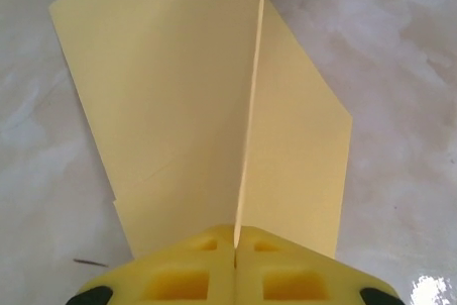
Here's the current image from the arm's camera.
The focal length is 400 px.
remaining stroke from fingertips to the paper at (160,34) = 3.7 inches.
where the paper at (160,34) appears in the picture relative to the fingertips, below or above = Above.
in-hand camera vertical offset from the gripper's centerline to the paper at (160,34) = 0.9 inches up.
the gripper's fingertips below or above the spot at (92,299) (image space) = Above.
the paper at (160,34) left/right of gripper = Left.
